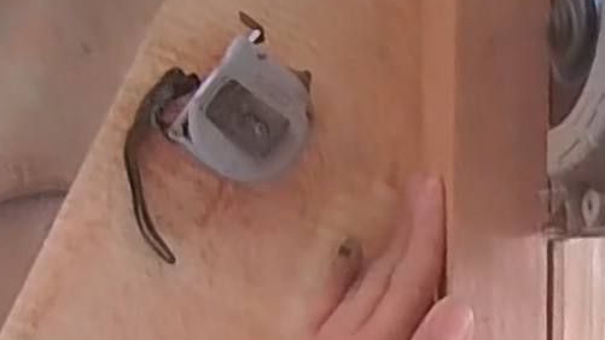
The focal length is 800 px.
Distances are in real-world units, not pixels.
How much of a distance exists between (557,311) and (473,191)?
6.4 cm

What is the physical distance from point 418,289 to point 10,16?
3.008 ft

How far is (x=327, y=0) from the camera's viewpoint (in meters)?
0.412

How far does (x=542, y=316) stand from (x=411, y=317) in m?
0.057

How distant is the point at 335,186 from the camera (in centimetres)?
40.6

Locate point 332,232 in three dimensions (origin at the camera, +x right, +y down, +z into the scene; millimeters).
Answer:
(15, 32, 406)

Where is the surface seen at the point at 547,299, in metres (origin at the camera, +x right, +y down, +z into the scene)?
(0.106, 0.056, 0.342)

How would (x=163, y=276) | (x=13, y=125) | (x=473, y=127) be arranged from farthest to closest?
(x=13, y=125)
(x=163, y=276)
(x=473, y=127)

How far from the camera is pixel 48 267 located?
15.59 inches

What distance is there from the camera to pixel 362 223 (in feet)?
1.331

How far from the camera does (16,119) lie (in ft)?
3.619

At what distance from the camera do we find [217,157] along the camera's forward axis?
0.367m

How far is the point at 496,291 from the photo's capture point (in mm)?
340

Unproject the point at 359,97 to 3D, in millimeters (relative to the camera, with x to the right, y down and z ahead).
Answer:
(29, -38, 410)

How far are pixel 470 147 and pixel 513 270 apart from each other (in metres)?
0.056

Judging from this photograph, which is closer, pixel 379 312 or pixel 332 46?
pixel 379 312

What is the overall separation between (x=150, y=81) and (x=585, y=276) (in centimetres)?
22.6

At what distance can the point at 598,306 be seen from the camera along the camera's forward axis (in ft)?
1.126

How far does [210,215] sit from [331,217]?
0.061m

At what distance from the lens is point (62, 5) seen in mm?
1102

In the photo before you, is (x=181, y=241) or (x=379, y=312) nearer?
(x=379, y=312)

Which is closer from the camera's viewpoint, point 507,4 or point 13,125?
point 507,4

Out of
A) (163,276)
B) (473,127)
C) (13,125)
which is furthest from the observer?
(13,125)
